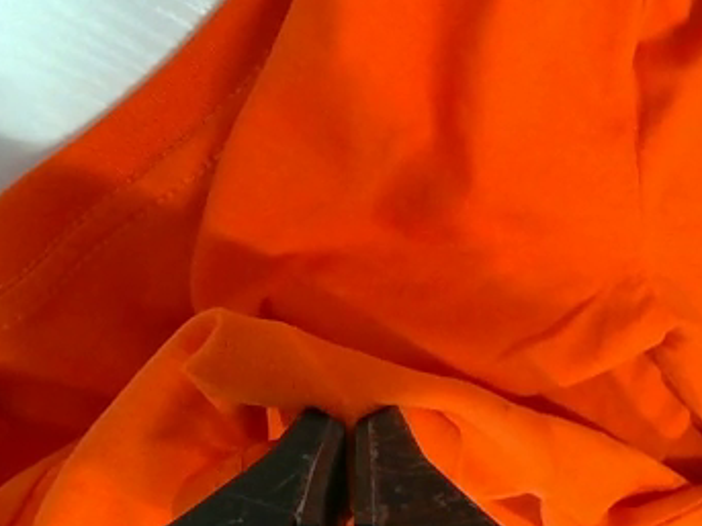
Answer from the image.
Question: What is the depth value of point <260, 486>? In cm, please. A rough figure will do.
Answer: 9

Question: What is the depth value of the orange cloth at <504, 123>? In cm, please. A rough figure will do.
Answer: 22

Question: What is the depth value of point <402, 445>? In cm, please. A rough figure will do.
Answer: 11

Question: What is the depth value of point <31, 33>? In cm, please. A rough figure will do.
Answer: 20

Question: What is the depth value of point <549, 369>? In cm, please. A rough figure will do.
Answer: 26

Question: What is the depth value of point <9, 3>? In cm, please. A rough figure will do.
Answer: 20

